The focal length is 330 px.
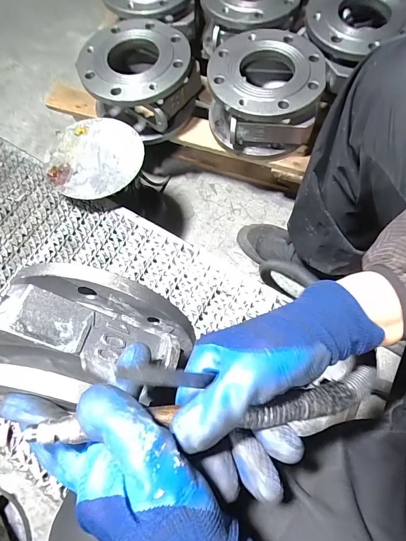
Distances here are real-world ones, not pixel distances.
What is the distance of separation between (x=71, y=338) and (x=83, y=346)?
1.1 centimetres

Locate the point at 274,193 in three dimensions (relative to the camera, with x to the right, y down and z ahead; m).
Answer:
(0.176, -0.189, 0.809)

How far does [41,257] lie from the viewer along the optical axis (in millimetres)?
547

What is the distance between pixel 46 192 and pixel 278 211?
1.651 feet

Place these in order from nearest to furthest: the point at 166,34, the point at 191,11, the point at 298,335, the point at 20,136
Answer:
1. the point at 298,335
2. the point at 166,34
3. the point at 191,11
4. the point at 20,136

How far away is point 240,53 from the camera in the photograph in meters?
0.62

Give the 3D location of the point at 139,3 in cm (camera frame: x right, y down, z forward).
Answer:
(-12.1, -50.9, 63.0)

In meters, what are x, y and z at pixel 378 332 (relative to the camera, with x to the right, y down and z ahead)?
(0.126, 0.045, 0.238)

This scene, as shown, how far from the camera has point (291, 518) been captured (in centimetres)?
24.3

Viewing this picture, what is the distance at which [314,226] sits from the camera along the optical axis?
1.718 ft

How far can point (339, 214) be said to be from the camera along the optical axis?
1.552ft

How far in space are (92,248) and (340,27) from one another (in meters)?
0.63

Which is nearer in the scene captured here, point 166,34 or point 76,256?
point 76,256

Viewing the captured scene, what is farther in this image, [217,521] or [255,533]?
[255,533]

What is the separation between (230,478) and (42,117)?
38.38 inches

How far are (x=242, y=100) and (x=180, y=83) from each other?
131 millimetres

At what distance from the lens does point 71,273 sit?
11.67 inches

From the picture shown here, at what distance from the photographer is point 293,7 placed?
2.208 ft

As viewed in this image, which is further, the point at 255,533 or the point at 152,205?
the point at 152,205

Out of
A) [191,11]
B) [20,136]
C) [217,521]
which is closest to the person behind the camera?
[217,521]

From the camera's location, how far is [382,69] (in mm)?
323

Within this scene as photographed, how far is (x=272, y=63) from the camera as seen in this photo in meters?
0.66

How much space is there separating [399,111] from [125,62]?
0.65m
